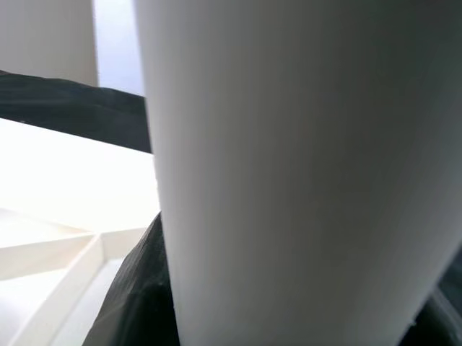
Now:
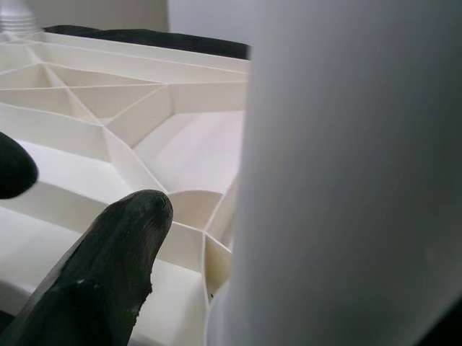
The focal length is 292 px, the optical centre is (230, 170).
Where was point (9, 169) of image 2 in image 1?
out of view
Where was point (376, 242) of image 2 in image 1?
out of view
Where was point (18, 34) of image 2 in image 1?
out of view
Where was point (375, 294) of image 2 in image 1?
out of view
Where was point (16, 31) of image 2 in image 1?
out of view
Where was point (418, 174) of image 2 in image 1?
out of view
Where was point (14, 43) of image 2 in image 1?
out of view
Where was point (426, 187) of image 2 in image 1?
out of view
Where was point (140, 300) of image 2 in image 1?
on the gripper
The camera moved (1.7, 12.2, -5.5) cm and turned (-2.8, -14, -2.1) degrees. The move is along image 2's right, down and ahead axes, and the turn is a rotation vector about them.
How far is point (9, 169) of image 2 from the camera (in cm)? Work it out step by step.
In image 1: out of view, so can't triangulate
Depth by eye ≈ 9.6 cm
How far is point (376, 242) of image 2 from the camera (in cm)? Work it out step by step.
In image 1: out of view, so can't triangulate
Depth by eye ≈ 5.3 cm
